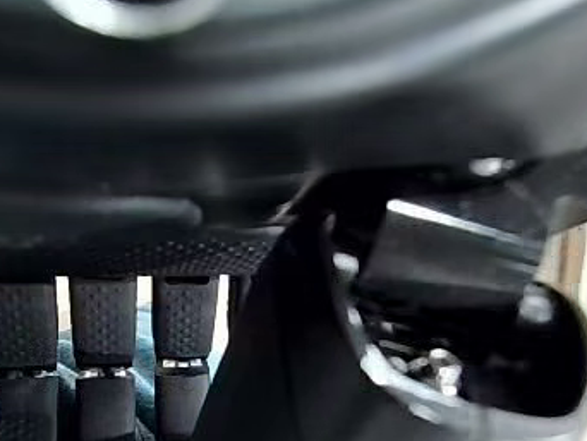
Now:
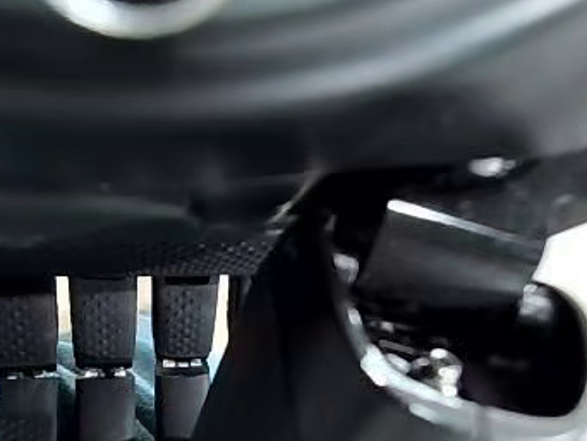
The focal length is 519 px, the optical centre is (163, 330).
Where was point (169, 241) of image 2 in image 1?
on the gripper
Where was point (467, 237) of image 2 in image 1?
on the gripper
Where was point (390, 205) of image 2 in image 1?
on the gripper
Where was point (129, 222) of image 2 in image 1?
on the gripper
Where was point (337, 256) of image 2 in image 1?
on the gripper
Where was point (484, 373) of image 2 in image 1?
on the gripper
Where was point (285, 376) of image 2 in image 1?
on the gripper
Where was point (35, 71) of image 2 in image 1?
on the gripper
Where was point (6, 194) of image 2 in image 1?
on the gripper
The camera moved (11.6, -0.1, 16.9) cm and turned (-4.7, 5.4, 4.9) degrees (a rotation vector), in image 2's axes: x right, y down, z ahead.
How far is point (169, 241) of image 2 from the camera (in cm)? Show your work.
Same point in image 1: it moves with the camera, so can't triangulate
Depth by eye ≈ 7.7 cm
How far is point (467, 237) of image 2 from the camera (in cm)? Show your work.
Same point in image 1: it moves with the camera, so can't triangulate
Depth by eye ≈ 6.1 cm
